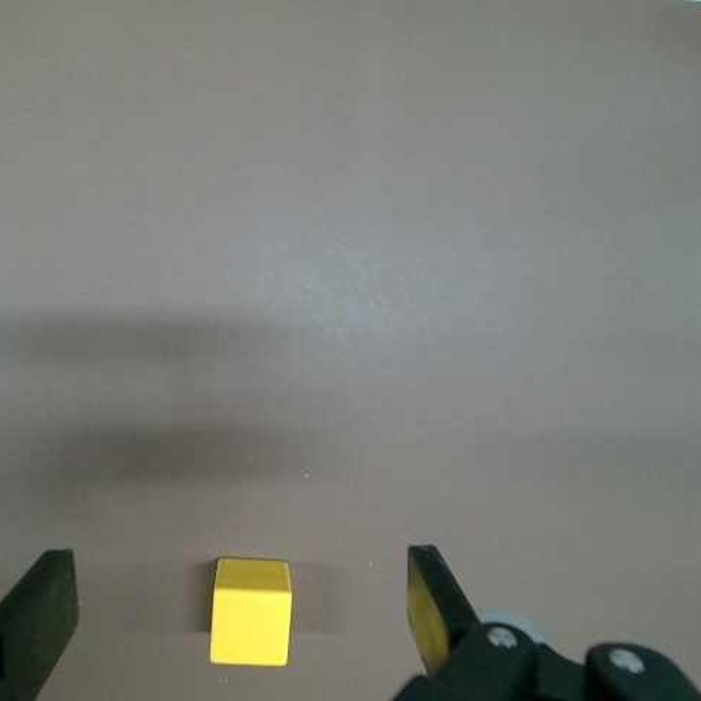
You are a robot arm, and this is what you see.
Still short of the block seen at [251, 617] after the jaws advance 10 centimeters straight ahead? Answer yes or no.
yes
